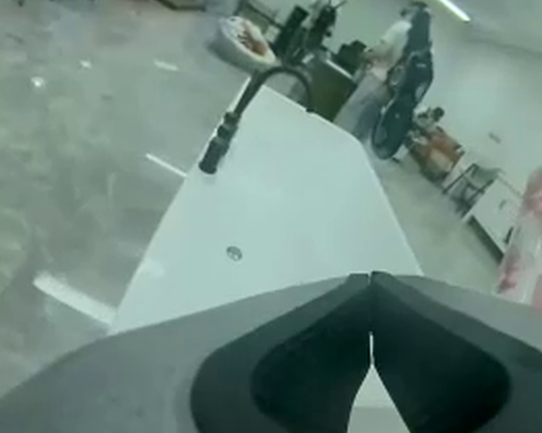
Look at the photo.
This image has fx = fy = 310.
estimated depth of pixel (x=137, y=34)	272 centimeters
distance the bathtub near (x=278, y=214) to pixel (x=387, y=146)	157 centimeters
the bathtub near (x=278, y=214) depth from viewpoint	85 centimeters
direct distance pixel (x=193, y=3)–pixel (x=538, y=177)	583 centimeters
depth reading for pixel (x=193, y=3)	456 centimeters
